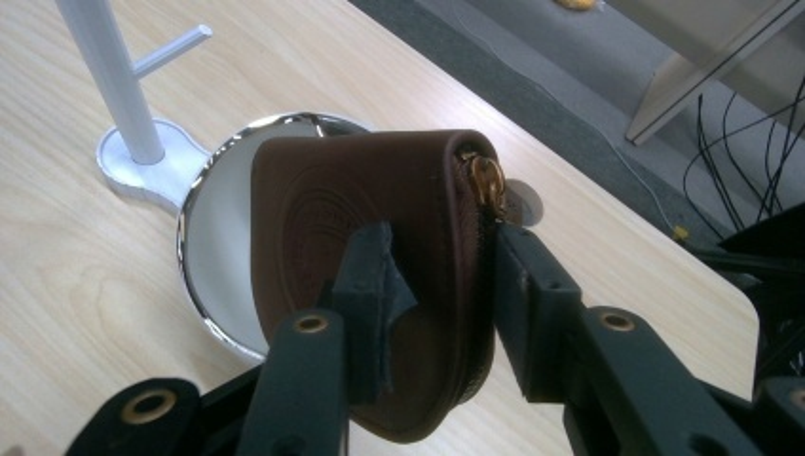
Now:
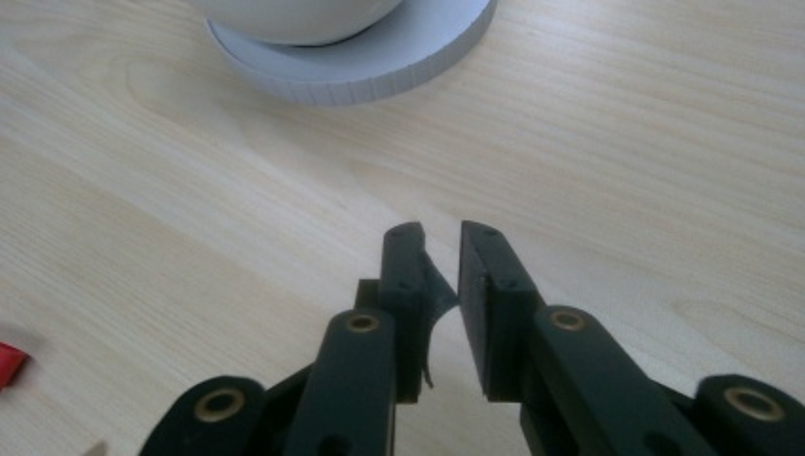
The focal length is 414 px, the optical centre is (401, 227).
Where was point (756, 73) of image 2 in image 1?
hidden
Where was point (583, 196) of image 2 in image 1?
out of view
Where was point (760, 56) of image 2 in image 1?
hidden
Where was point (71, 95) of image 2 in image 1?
[28, 302]
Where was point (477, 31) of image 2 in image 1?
hidden
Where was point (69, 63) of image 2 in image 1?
[34, 257]
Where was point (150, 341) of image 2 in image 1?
out of view
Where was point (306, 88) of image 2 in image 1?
hidden
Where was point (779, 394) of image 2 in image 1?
on the gripper
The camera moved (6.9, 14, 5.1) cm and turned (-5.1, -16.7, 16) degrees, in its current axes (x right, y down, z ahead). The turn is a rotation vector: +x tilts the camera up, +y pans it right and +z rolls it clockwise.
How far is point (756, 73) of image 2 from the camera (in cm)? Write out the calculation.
Same point in image 1: hidden, so can't triangulate
Depth: about 19.3 cm
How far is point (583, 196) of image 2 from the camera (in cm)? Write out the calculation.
Same point in image 1: out of view, so can't triangulate
Depth: about 17.6 cm
